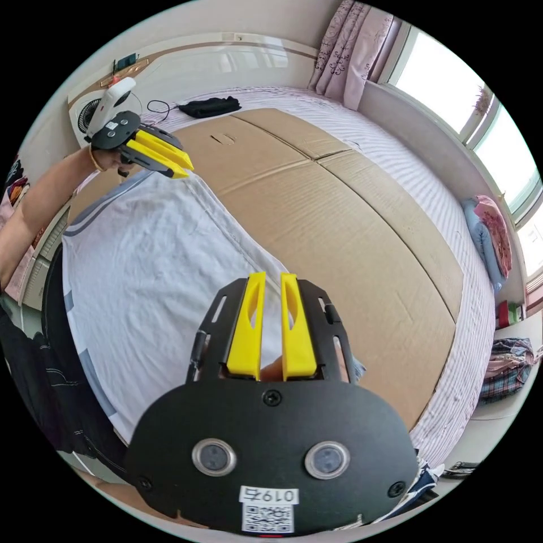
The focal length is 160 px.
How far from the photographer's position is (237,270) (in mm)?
292
